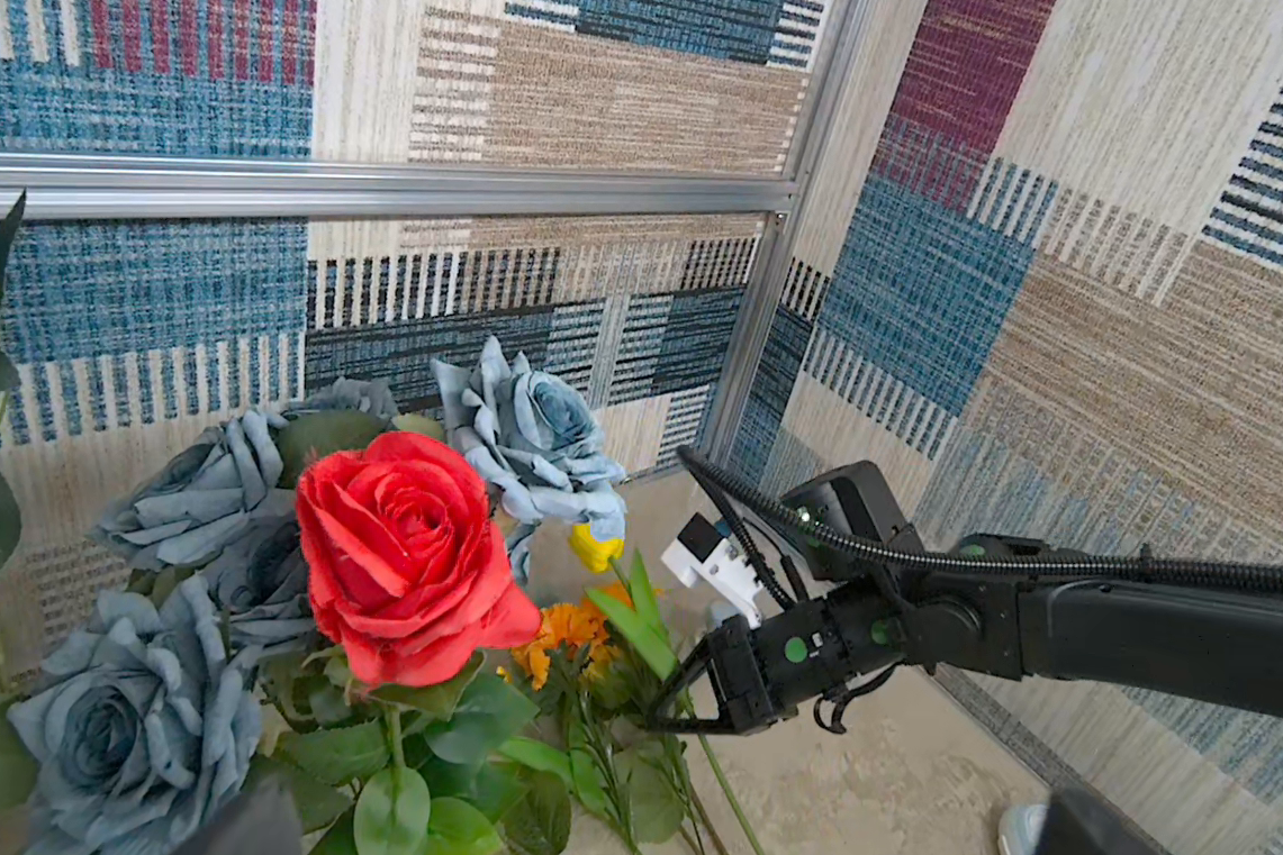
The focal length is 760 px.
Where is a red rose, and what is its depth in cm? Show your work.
Position in the image: (414, 593)
Edges: (356, 451), (453, 676)
Apparent size = √((453 - 356)² + (676 - 451)²) = 245 px
Physical size ≈ 7.6 cm
Depth = focal length × physical size / apparent size = 760 × 7.6 / 245 = 23.6 cm
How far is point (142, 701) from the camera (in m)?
0.246
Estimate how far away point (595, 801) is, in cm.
60.5
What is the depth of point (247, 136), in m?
0.526
